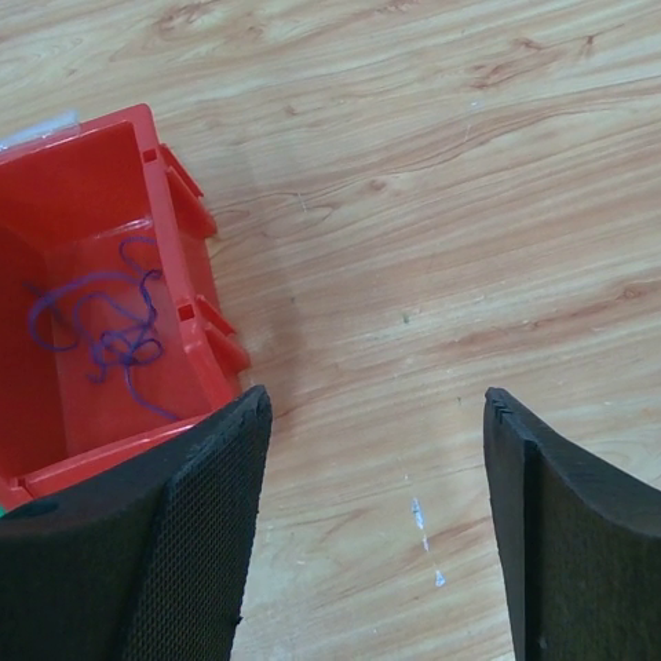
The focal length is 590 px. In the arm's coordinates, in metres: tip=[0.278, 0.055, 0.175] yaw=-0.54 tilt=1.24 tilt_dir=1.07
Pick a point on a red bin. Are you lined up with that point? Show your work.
Red bin: at (57, 212)
Spot straight below the gripper: (427, 481)
Gap right in the image ≈ -0.208 m
Gap up in the image ≈ 0.147 m
Image right, in the arm's axes = (cos(yaw), sin(yaw)) = (cos(-0.54), sin(-0.54)) = (0.858, -0.514)
Image up, in the arm's axes = (-sin(yaw), cos(yaw)) = (0.514, 0.858)
Move = gap right · image right + gap up · image up = -0.208 · (0.858, -0.514) + 0.147 · (0.514, 0.858) = (-0.103, 0.233) m
Goal = tip + move = (0.278, 0.055) + (-0.103, 0.233) = (0.175, 0.288) m
Distance to move = √((-0.103)² + 0.233²) = 0.255 m
Lined up (within 0.02 m)? 0.255 ≥ 0.02, so no
